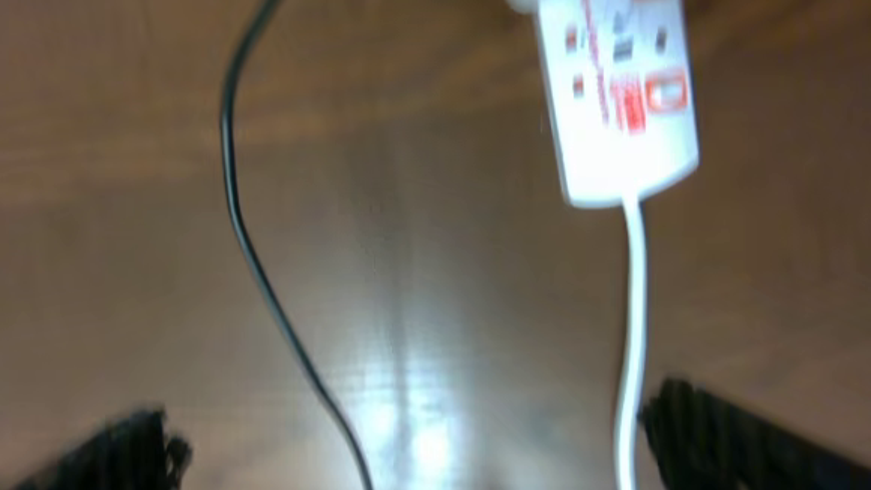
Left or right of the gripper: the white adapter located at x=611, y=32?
right
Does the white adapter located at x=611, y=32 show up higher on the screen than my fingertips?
yes
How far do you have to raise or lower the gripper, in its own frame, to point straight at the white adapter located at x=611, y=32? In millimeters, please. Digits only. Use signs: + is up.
71
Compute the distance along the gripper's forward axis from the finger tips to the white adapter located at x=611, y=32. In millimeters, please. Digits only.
183
